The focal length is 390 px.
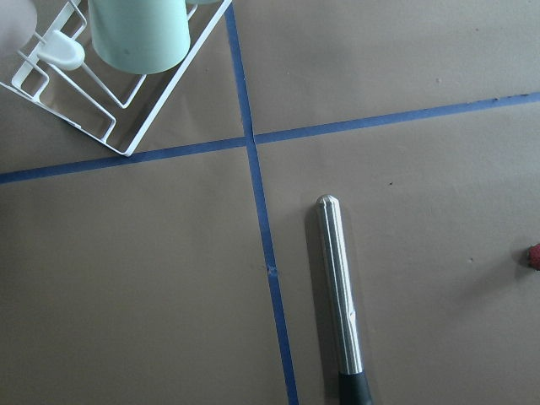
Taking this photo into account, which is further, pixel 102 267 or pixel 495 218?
pixel 495 218

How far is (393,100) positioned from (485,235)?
0.554 ft

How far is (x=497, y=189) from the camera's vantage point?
1.338ft

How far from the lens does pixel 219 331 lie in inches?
15.19

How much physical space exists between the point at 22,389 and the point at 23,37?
1.043 feet

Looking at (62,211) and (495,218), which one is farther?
(495,218)

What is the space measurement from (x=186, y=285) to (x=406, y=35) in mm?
342

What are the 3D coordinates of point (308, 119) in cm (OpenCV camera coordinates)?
(3.9, -8.7, 40.0)

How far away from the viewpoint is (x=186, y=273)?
386 millimetres

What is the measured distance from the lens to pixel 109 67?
387 mm

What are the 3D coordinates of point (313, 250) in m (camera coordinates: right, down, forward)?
(0.043, 0.046, 0.394)

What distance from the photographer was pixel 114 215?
1.262 feet

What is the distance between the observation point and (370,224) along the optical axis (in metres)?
0.399

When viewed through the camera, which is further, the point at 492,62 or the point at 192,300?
the point at 492,62

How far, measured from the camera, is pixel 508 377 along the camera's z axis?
1.313 feet

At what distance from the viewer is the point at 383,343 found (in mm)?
395

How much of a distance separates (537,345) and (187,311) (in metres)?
0.361

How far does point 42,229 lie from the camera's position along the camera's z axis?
1.247 feet

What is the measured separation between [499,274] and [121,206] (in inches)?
15.37

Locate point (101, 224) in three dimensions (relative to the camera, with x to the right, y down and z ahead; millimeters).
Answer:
(-165, 20, 384)

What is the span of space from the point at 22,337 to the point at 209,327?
179 mm
